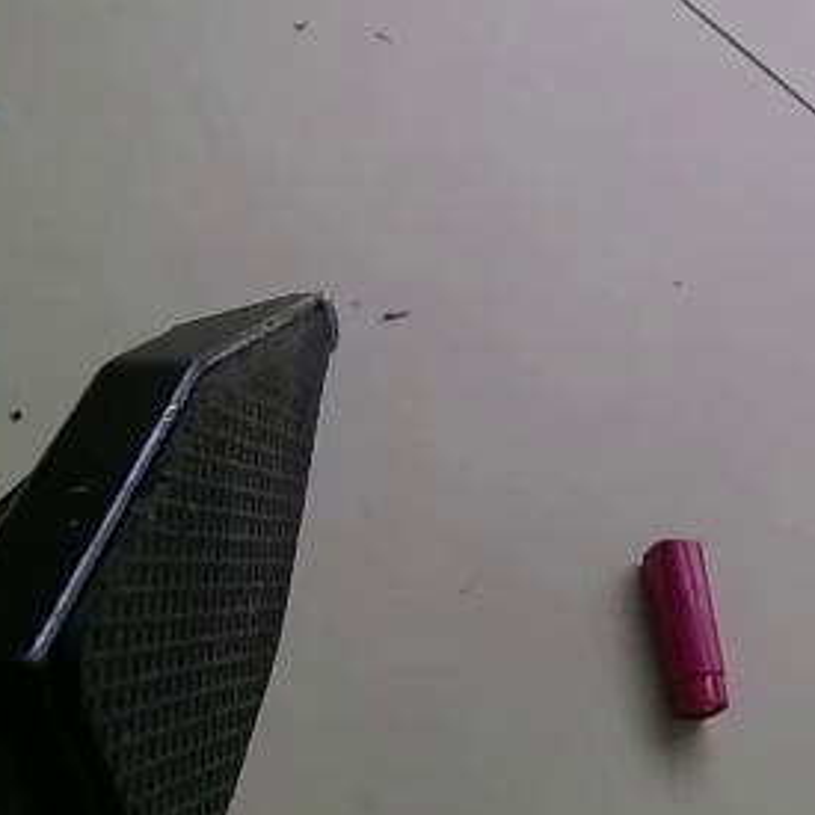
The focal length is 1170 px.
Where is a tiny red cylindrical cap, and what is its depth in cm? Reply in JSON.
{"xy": [686, 623], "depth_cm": 20.9}
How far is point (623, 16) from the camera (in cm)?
34.6
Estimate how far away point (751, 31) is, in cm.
36.7
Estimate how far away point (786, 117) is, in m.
0.346
